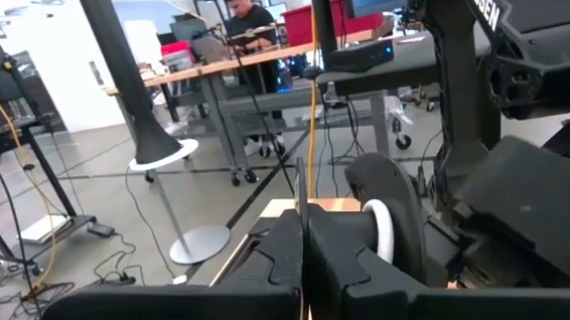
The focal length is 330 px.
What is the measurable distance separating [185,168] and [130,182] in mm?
598

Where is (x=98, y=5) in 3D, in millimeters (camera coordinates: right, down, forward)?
(-864, -715, 1474)

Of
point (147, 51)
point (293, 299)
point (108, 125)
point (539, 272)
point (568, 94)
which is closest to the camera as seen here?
point (293, 299)

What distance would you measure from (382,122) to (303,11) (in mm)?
815

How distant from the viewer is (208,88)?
8.099 feet

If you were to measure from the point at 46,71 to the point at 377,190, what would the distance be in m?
6.390

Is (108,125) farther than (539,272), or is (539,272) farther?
(108,125)

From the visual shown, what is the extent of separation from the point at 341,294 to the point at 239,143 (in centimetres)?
265.0

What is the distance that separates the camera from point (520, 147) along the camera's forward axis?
0.397ft

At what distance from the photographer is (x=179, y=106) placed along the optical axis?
345.7cm

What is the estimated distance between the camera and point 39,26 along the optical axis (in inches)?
189.92

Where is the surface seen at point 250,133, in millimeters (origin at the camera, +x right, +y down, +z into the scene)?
(-287, -218, 2668)

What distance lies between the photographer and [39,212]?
269.7cm

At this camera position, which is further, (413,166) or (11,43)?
(11,43)

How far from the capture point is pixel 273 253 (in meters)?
0.071

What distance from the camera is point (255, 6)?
2.636 m

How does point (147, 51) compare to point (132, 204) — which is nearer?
point (132, 204)

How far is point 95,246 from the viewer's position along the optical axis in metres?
2.304

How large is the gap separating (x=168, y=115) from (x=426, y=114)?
274.2 centimetres

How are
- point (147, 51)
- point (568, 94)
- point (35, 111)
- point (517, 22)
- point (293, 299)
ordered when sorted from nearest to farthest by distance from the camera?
point (293, 299) < point (568, 94) < point (517, 22) < point (35, 111) < point (147, 51)

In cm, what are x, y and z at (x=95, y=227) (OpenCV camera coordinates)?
(-145.2, 51.9, 241.4)

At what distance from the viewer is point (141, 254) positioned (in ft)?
6.807

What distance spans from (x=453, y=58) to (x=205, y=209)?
223.1cm
